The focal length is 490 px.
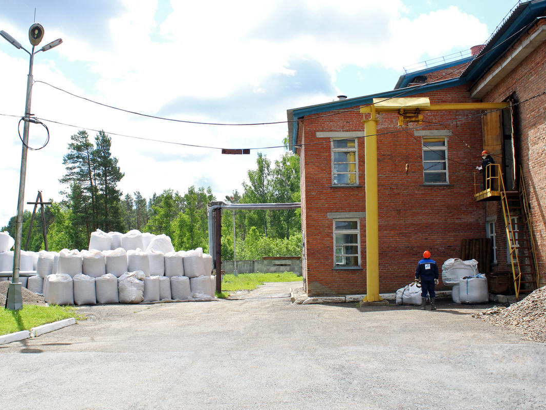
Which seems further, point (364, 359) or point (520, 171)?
point (520, 171)

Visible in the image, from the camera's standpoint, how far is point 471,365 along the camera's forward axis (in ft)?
21.5

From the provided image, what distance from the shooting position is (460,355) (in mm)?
7181

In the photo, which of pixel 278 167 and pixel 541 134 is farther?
pixel 278 167

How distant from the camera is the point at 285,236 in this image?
60.8 m

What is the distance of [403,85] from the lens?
2620 cm

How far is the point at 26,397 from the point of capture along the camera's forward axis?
17.1ft

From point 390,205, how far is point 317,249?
296 centimetres

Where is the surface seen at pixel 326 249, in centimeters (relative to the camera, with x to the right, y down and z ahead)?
(185, 154, 1707)

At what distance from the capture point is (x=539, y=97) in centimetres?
1308

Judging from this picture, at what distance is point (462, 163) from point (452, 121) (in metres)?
1.50

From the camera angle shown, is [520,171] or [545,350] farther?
[520,171]

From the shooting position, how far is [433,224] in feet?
55.6

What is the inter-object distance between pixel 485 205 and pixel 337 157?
17.3ft

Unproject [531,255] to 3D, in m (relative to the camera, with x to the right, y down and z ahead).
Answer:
(7.11, 1.40, 13.64)

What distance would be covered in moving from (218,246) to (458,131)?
1126 centimetres

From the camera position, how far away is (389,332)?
9.61m

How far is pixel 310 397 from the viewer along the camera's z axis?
5.19 meters

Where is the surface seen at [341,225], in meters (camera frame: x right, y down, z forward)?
(2.43, 0.73, 17.42)

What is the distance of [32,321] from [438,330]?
868 cm

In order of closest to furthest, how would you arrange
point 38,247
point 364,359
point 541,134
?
point 364,359 < point 541,134 < point 38,247

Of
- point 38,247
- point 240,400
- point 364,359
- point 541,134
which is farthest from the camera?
point 38,247

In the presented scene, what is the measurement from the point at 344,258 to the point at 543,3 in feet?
31.1
